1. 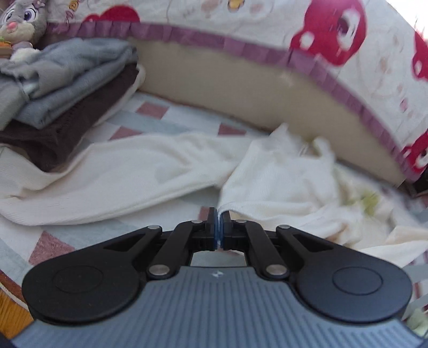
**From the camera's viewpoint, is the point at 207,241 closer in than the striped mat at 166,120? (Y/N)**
Y

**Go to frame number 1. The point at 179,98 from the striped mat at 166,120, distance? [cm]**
Around 10.5 centimeters

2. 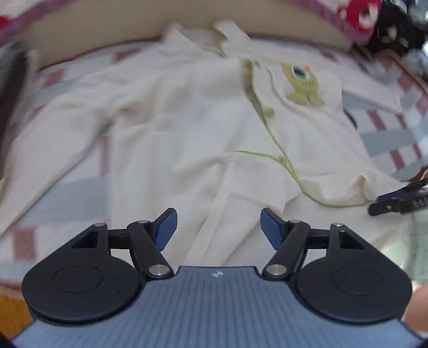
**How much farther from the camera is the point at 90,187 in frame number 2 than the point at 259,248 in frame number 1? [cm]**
17.5 centimeters

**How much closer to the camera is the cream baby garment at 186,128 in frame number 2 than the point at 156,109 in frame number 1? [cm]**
17.6 centimeters

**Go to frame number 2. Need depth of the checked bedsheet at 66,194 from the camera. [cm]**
Around 23.5 centimeters

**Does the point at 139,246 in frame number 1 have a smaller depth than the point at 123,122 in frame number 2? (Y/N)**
Y

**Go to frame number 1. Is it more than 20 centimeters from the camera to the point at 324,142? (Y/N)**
Y

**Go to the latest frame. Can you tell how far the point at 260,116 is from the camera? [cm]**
Around 32.2 centimeters

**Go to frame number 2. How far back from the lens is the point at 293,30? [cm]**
Around 47.8 centimeters

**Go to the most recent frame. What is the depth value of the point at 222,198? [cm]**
Around 24.9 centimeters

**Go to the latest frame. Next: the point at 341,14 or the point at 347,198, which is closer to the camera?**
The point at 347,198

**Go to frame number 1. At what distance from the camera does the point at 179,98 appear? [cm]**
Around 51.9 centimeters

